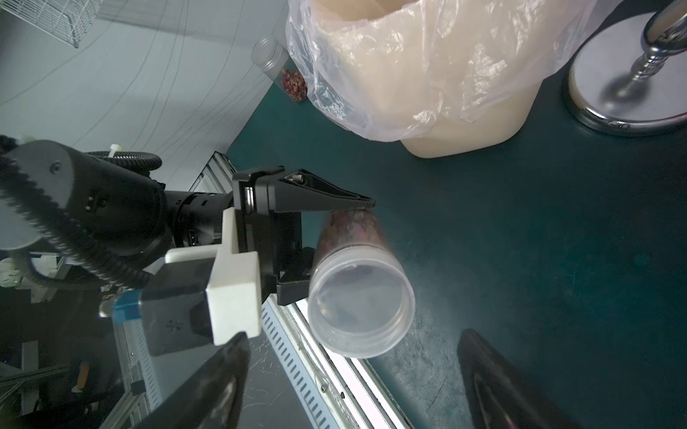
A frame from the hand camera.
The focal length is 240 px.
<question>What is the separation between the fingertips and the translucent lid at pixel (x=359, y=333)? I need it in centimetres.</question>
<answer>4.0</answer>
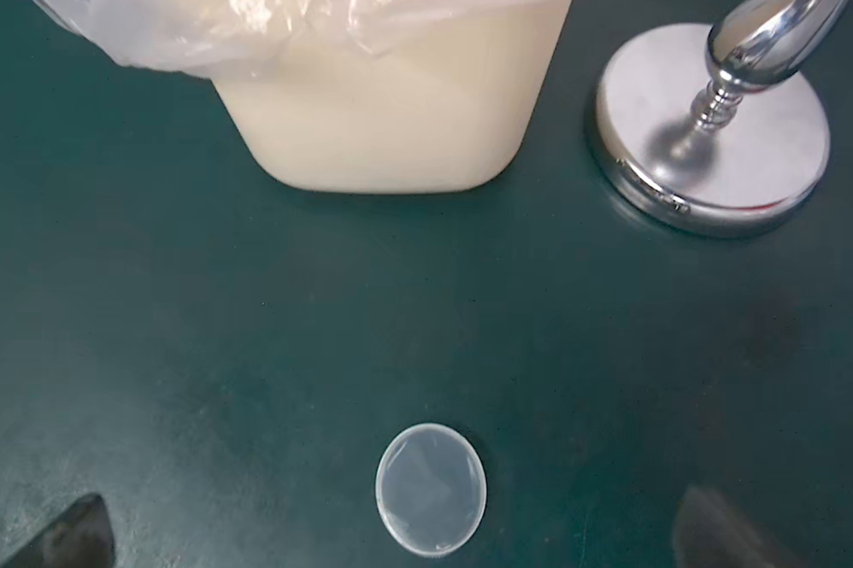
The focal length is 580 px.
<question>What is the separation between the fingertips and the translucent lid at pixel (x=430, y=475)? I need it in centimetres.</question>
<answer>22.1</answer>
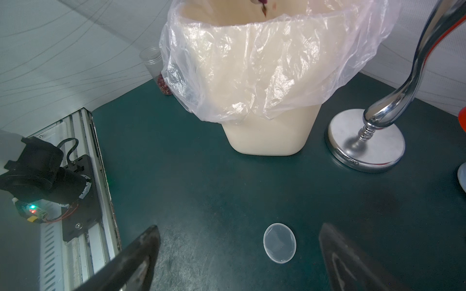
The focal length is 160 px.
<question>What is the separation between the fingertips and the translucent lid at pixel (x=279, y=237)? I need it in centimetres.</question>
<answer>23.7</answer>
